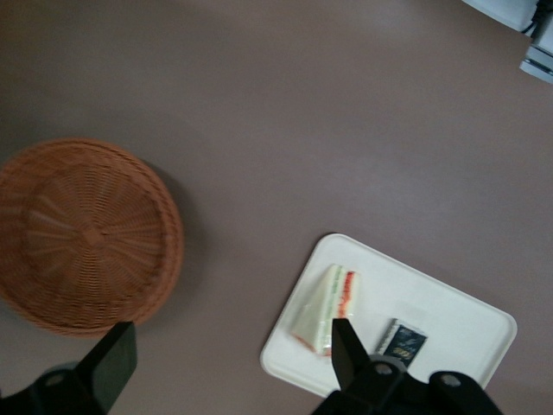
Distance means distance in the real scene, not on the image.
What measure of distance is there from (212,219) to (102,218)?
0.167m

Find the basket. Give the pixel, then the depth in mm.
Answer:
[81,233], 514 mm

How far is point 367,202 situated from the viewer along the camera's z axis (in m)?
0.536

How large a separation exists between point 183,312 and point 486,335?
20.27 inches

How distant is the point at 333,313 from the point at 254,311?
0.431 feet

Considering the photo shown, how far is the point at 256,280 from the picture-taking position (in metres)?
0.547

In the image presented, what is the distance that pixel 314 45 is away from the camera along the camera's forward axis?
0.504m

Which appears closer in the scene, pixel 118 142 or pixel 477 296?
pixel 118 142

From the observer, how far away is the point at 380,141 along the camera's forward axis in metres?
0.525

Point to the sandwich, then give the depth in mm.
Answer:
[325,297], 552 mm

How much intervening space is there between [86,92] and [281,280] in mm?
417

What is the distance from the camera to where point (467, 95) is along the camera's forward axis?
0.520 meters

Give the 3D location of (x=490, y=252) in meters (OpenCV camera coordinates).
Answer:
(0.351, 0.066, 0.553)

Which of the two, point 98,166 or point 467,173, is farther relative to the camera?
point 467,173

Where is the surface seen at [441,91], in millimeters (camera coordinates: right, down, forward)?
(252, -188, 518)

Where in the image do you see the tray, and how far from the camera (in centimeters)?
(448,320), 56.5 centimeters

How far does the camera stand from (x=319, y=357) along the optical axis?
56.7cm

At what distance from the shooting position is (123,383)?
13.0 cm

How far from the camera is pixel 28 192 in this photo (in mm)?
499
